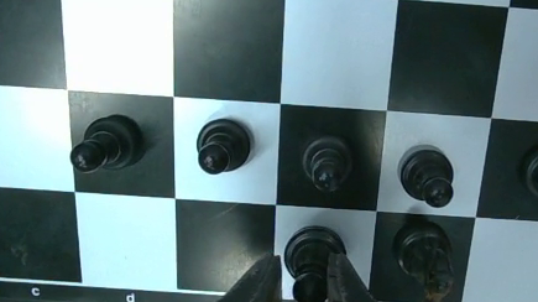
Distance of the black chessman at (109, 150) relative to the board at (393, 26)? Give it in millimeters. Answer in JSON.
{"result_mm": 88}
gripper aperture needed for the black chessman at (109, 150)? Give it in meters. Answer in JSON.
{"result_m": 0.015}
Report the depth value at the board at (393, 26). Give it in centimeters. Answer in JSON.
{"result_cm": 15.0}
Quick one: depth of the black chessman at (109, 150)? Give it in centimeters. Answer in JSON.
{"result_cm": 15.0}
